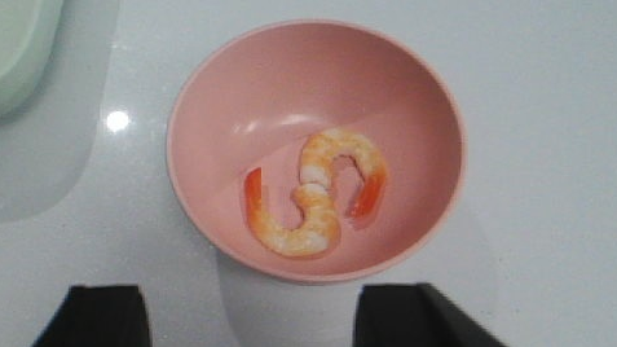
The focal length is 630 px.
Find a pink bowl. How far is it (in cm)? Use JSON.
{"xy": [290, 79], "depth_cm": 32.5}
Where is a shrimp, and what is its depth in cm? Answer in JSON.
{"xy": [313, 237], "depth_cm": 29.6}
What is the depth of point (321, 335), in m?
0.30
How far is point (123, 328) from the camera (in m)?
0.09
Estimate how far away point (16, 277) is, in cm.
32.5
